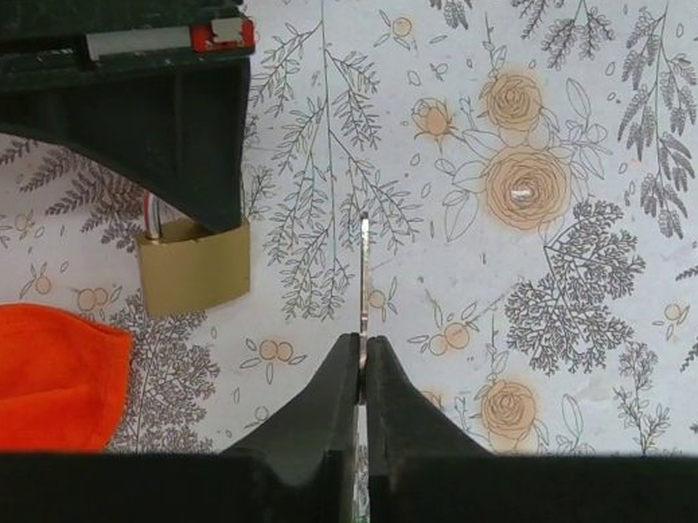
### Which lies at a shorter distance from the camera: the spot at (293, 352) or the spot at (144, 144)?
the spot at (144, 144)

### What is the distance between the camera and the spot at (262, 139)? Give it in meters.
roughly 0.286 m

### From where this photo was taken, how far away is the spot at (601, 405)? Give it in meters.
roughly 0.267 m

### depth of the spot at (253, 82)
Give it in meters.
roughly 0.287 m

